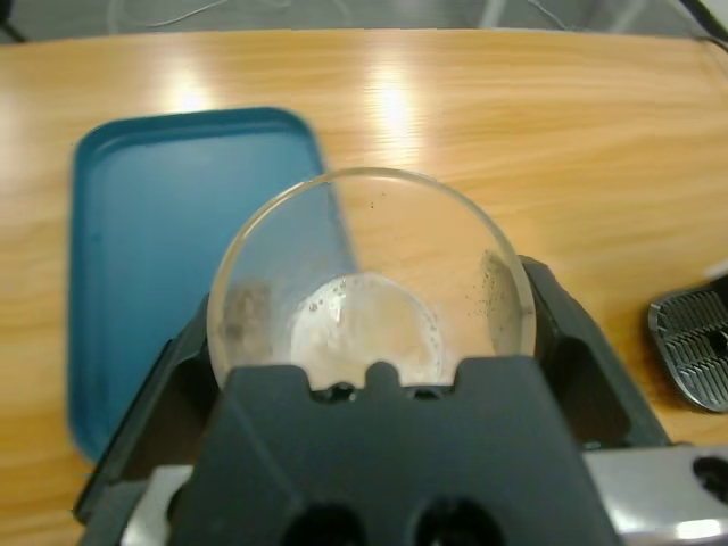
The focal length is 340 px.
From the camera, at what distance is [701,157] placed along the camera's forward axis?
337 millimetres

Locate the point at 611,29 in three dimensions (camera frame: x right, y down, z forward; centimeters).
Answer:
(115.6, -128.1, 158.0)

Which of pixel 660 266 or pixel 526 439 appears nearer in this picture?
pixel 526 439

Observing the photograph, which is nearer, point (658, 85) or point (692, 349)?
point (692, 349)

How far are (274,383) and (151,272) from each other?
206 mm

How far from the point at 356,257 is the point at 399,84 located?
0.265m

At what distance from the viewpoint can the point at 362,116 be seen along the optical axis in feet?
0.959

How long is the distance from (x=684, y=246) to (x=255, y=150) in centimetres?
36.8

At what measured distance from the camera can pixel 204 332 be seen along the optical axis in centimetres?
8.8

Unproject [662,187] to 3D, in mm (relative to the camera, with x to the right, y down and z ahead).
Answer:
(273, -101, 312)

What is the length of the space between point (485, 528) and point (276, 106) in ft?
1.050

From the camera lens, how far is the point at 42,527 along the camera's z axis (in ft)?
0.531

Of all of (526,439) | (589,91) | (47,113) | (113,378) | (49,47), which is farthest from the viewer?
(589,91)

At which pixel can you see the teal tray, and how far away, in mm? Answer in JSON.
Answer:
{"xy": [160, 250], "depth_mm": 223}

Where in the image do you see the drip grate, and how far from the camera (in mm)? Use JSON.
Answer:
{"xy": [695, 358], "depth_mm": 221}

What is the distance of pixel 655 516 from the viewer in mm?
42

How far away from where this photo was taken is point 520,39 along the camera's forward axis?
36.5 centimetres

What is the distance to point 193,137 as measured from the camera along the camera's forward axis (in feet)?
0.841

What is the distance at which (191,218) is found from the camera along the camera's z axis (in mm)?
233

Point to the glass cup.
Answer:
(369, 291)
